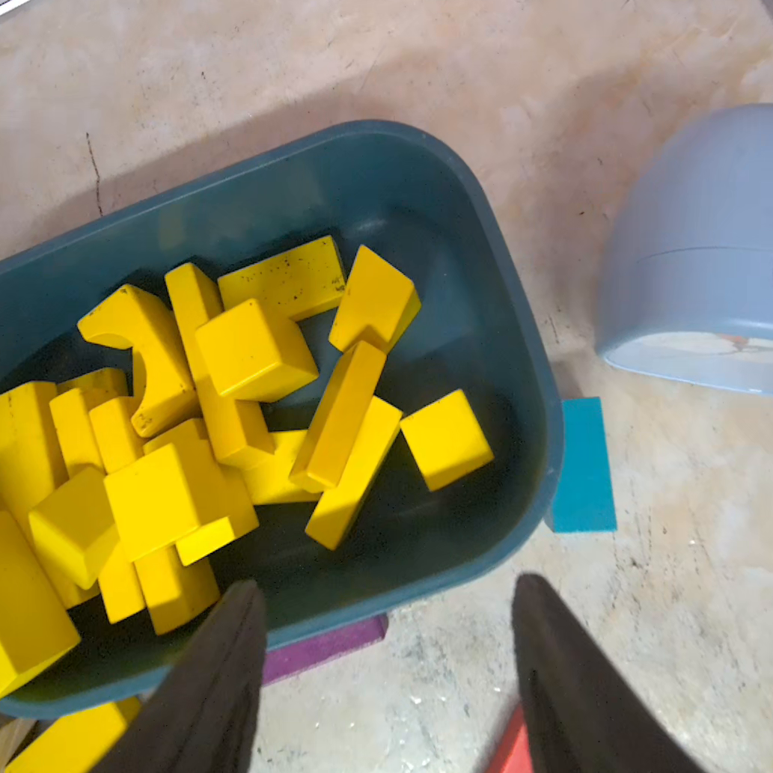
Input: Find the gripper displacement, left-right and up-down in the camera view, that aligns it with the dark teal bin at column 390, row 197. (Unit: centimetres)
Output: 0.1 centimeters right, 3.8 centimeters up
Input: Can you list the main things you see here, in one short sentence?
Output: I see a bin of blocks, a few more blocks outside it, a rounded hollow object, and two dark gripper fingers.
Input: How far sideways must you move the gripper to be aligned with the teal block at column 581, row 462 in centimetres?
Output: 8.0 centimeters right
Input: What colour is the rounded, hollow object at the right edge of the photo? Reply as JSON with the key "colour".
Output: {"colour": "light blue"}
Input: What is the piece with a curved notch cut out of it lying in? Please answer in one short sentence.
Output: It is lying in the bin, among other blocks.
